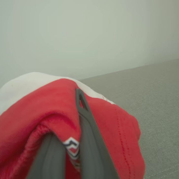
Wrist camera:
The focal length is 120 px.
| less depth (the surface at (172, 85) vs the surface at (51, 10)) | the surface at (172, 85) |
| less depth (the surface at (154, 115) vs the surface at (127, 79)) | the surface at (154, 115) |
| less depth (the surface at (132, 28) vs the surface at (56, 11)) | the surface at (56, 11) |
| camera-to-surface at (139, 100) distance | 41.1 centimeters |
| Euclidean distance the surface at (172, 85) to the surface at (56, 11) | 66.0 centimeters |
